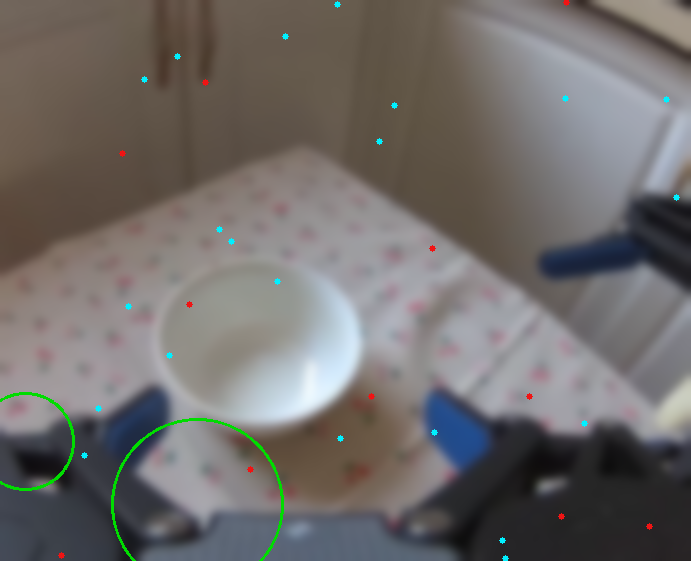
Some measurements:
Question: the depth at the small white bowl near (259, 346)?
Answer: 27.7cm

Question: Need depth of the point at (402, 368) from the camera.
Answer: 27.7cm

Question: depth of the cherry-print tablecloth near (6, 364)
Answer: 23.0cm

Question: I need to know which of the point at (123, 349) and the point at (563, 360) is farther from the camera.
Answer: The point at (563, 360)

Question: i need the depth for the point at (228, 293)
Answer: 25.5cm

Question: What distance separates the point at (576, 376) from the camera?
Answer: 29.2cm

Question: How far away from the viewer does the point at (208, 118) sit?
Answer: 61.8cm

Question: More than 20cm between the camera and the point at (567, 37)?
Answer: Yep

